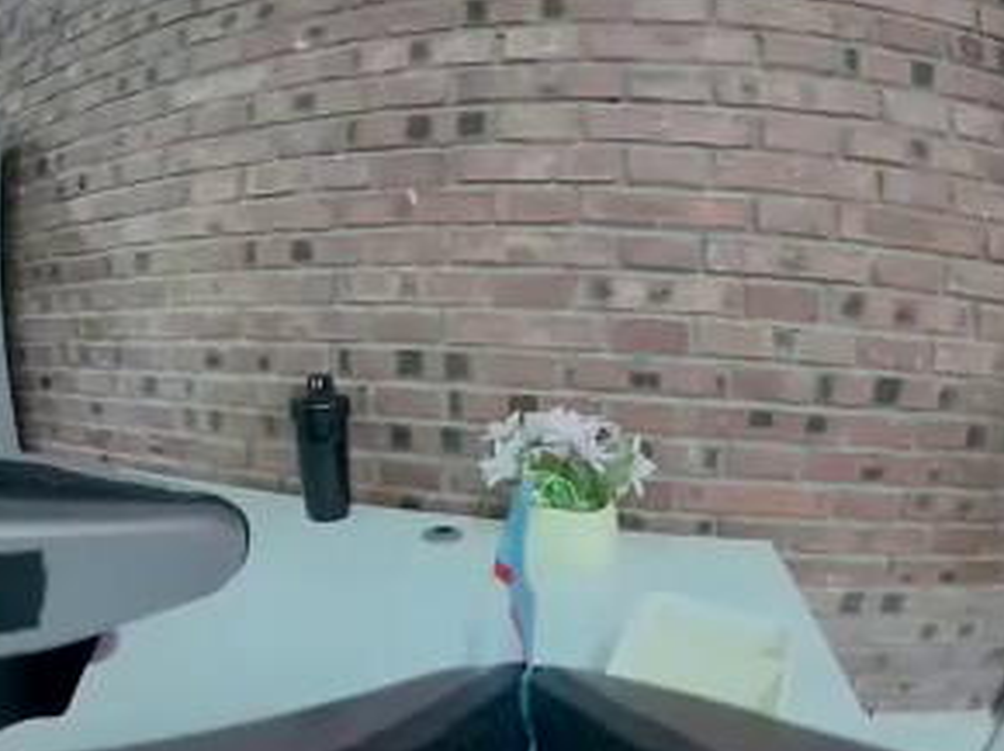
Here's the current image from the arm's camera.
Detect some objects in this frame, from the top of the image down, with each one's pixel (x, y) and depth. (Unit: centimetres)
- black bottle: [320, 413]; 69.2 cm
- potted flower plant: [576, 465]; 62.5 cm
- pale yellow tray: [673, 641]; 34.2 cm

